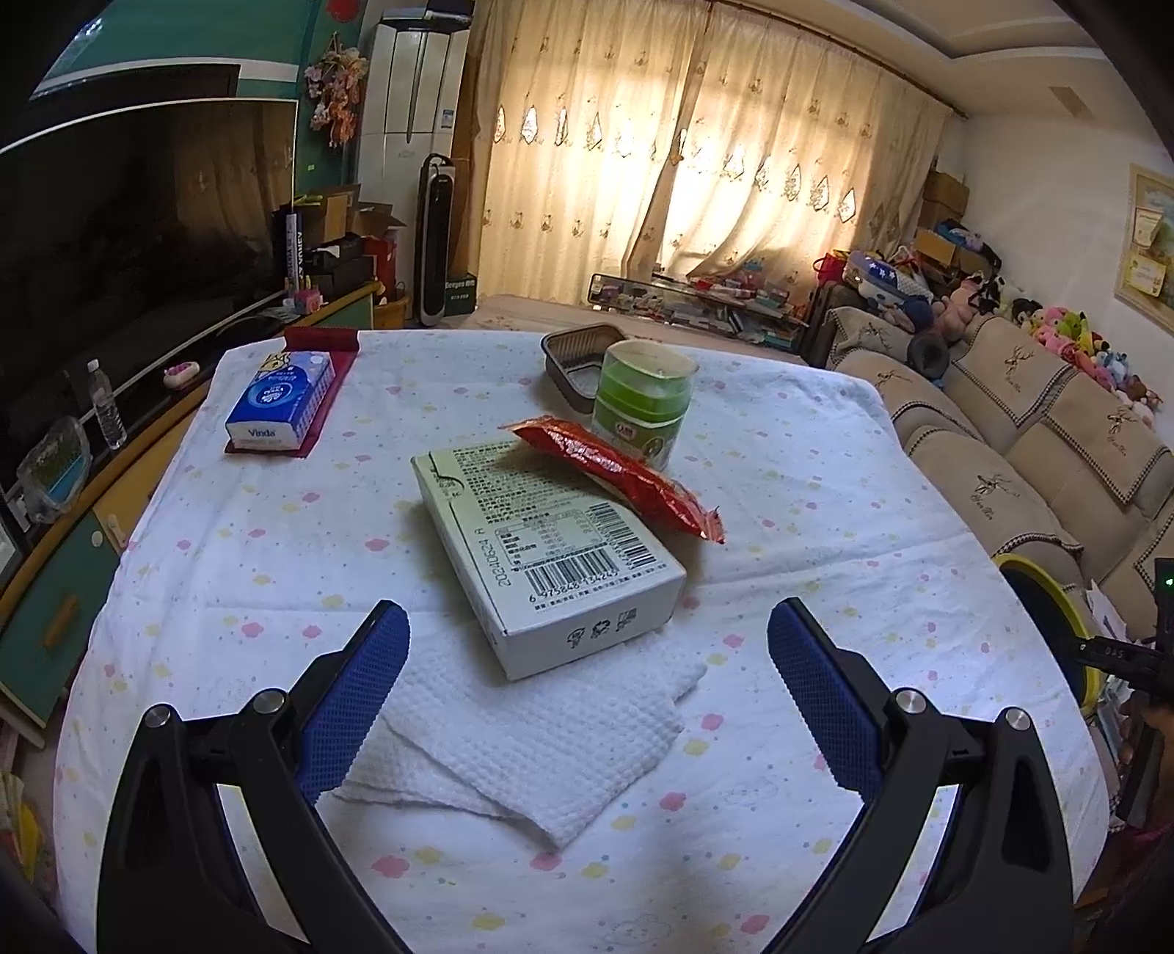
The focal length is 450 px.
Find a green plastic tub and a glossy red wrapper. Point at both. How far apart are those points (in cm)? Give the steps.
Green plastic tub: at (643, 407), depth ≈ 24.0 cm
Glossy red wrapper: at (619, 469), depth ≈ 19.2 cm
Offset across the image ≈ 3.9 cm
Depth offset = 24.0 - 19.2 = 4.8 cm
Total distance = √(offset across the image² + depth offset²) = √(3.9² + 4.8²) = 6.2 cm
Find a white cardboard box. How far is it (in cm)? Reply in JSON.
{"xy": [546, 543], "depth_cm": 16.6}
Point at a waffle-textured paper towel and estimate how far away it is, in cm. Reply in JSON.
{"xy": [527, 727], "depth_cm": 14.3}
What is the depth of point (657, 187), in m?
2.199
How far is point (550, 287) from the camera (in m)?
2.592
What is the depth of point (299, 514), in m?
0.199
